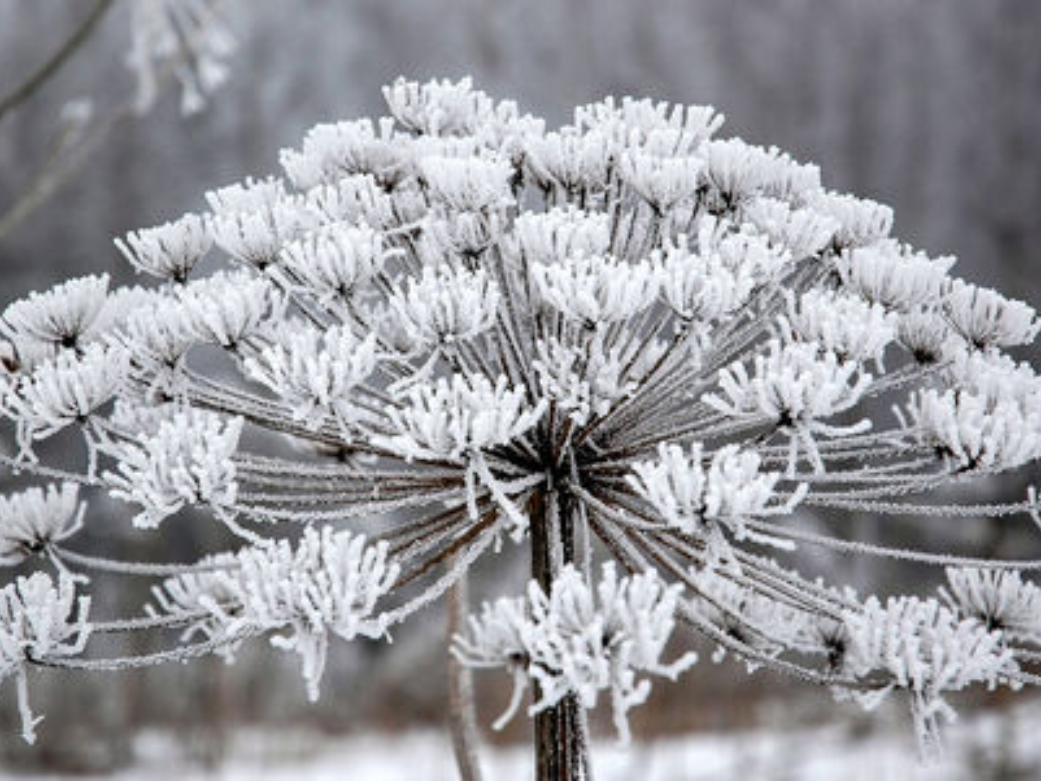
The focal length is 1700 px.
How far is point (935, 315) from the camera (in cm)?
79.1
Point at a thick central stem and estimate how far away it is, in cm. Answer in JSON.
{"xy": [567, 709], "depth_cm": 67.2}
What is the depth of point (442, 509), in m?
0.730
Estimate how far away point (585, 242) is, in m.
0.708
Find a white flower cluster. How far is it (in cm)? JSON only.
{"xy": [580, 639], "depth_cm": 59.0}
